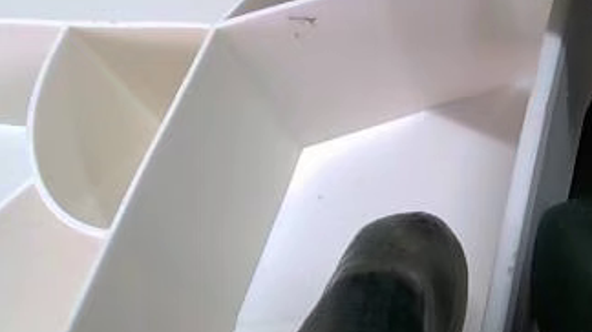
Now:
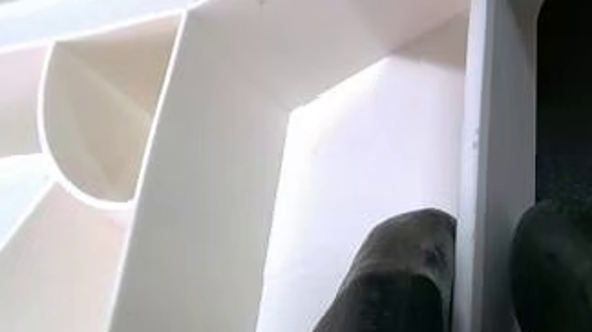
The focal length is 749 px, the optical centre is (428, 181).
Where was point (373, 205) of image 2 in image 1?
hidden
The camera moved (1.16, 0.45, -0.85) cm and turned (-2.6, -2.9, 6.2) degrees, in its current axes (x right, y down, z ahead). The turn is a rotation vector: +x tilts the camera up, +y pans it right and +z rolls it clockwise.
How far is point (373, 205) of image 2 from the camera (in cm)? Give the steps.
Same point in image 1: hidden, so can't triangulate
Depth ~ 14.1 cm
